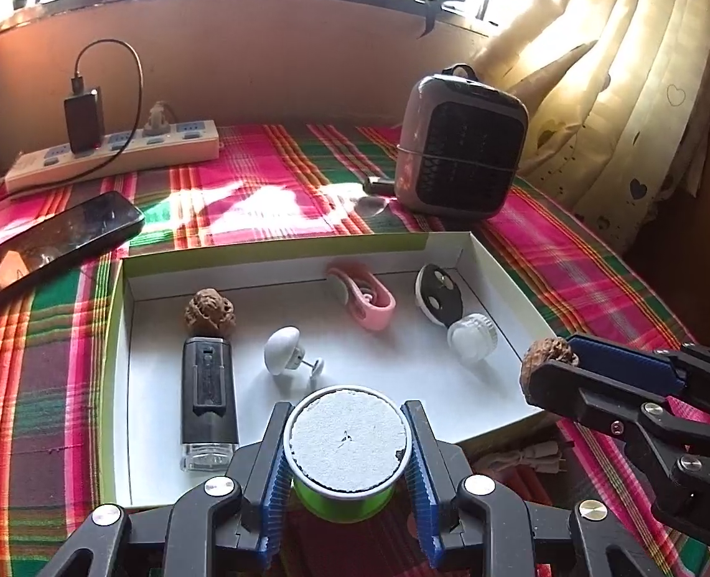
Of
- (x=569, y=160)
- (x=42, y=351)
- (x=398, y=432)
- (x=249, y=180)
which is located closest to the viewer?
(x=398, y=432)

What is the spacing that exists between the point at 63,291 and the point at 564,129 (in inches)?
28.82

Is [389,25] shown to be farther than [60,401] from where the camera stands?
Yes

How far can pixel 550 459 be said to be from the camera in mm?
175

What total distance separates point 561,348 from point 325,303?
0.147m

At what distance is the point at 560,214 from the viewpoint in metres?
0.459

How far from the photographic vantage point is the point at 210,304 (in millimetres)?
188

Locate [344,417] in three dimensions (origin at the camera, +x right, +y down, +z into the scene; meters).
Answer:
(-0.003, 0.034, 0.098)

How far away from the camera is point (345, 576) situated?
0.412ft

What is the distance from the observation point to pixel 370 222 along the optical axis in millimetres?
332

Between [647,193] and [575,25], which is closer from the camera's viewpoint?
[575,25]

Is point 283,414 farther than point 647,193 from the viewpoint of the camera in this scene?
No

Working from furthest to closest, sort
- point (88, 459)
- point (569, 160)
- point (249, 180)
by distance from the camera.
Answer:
point (569, 160) → point (249, 180) → point (88, 459)

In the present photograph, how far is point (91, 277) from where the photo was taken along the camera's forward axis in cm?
22.3

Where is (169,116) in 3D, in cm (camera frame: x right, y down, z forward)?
(-23.4, -22.5, 41.6)

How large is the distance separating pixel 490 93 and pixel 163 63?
41.8 centimetres

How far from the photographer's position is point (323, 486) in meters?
0.084

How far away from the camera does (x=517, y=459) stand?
17.3 centimetres

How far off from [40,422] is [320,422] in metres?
0.164

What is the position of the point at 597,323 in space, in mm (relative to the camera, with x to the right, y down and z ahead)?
(215, 27, 290)

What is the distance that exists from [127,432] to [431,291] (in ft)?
0.627

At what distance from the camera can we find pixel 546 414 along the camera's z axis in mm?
169

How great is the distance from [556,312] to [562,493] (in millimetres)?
160
